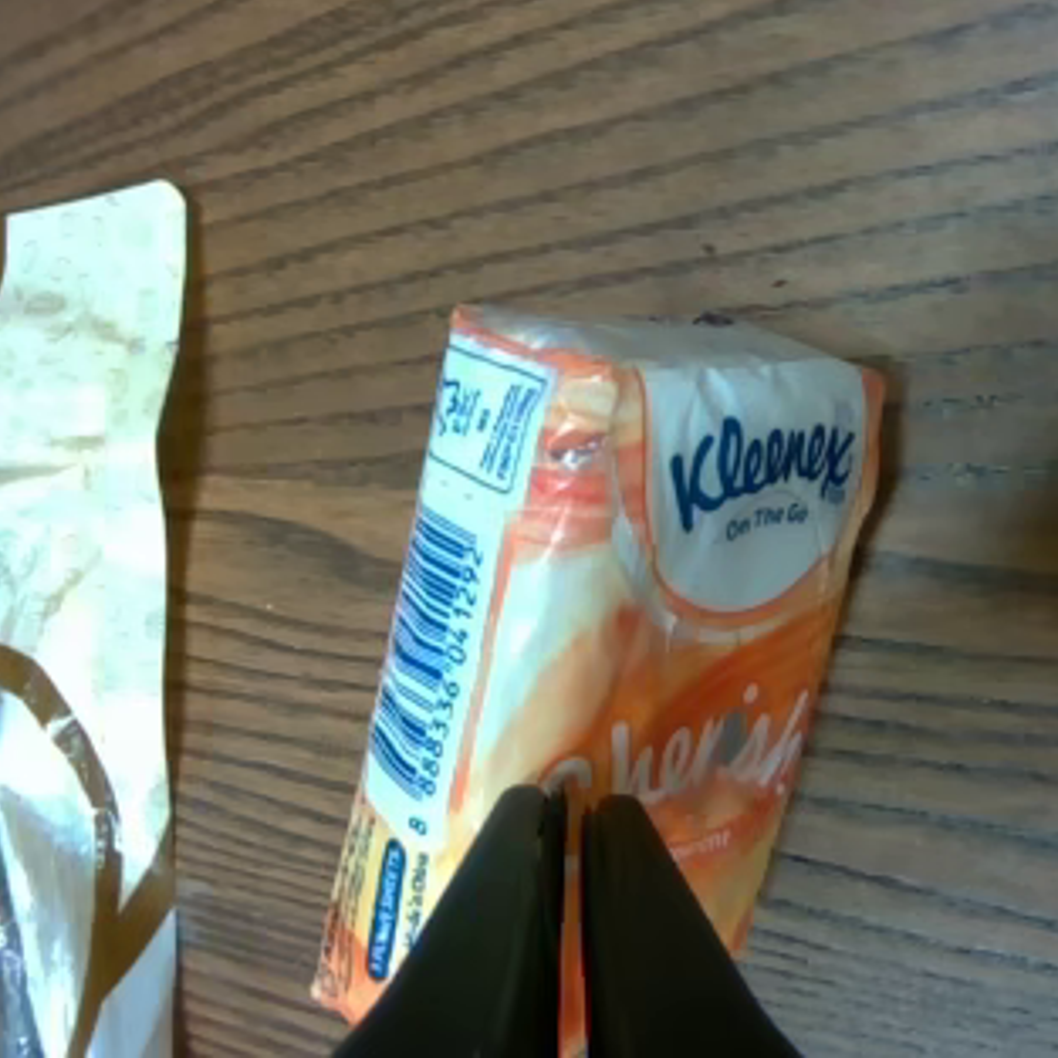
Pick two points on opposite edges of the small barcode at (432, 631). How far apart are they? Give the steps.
Real size ≈ 2.6 cm
Opposite edges: (401, 789), (455, 520)
Apparent size = √((455 − 401)² + (789 − 520)²) = 274 px
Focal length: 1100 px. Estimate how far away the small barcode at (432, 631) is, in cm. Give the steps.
Depth = focal length × real size ÷ apparent size = 1100 × 2.6 ÷ 274 = 10.4 cm
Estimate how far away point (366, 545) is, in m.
0.169
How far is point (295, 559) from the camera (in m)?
0.175
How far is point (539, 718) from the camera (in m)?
0.096
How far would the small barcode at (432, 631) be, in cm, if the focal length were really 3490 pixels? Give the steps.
Depth = focal length × real size ÷ apparent size = 3490 × 2.6 ÷ 274 = 33.1 cm
